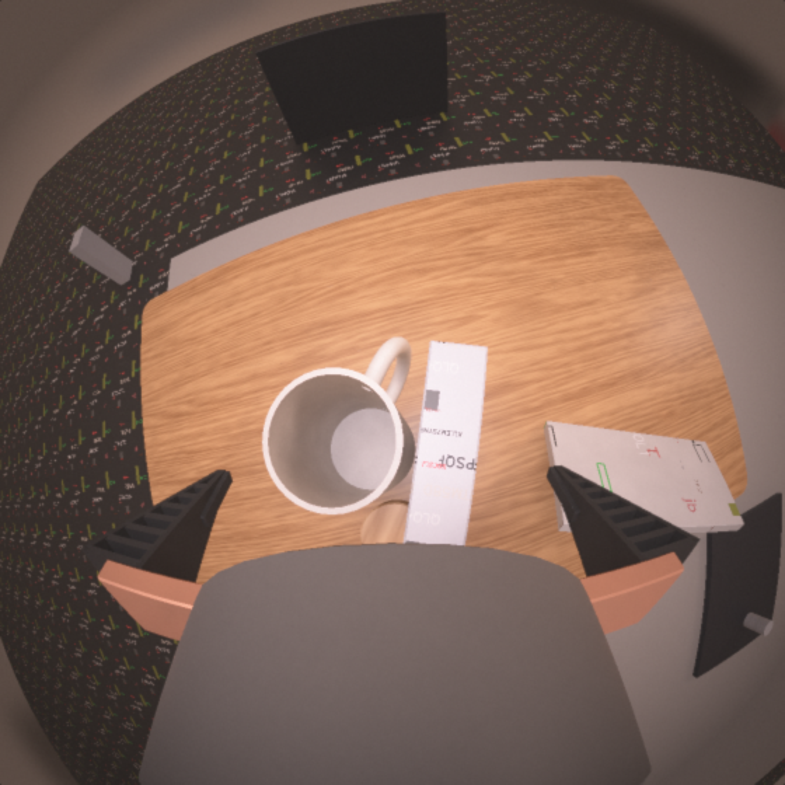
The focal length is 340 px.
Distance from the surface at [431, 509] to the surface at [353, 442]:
0.159 metres
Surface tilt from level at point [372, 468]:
0 deg
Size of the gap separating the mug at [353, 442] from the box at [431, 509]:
0.008 metres
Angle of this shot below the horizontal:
77 deg
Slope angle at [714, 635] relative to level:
0 deg
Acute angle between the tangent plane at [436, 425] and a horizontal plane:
0 deg
